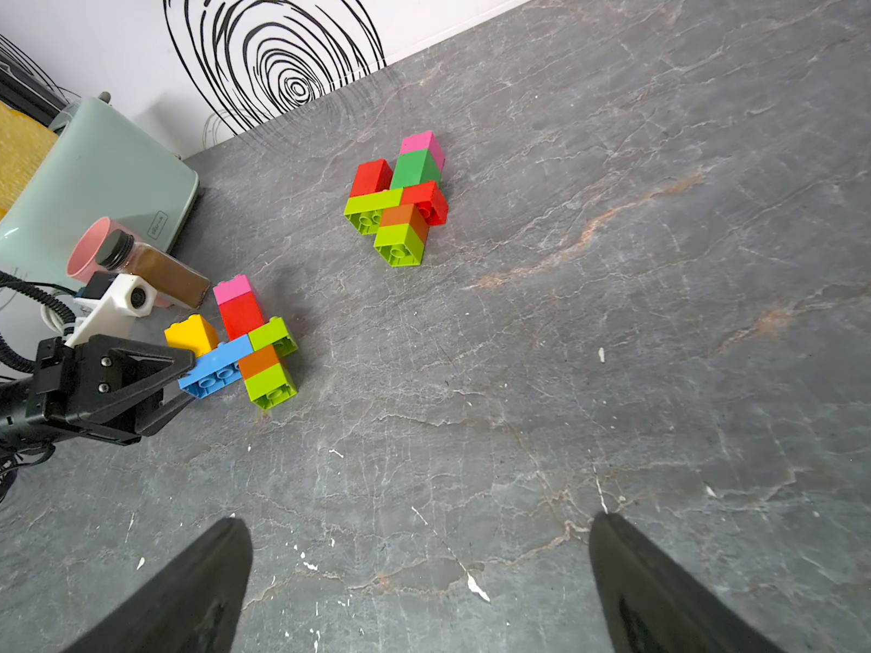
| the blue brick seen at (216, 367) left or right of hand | left |
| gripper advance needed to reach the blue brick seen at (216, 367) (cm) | 20.3 |
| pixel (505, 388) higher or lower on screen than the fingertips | higher |
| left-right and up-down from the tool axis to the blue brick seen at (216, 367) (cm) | left: 17.7, down: 8.4 |
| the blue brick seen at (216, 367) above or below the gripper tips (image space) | above |
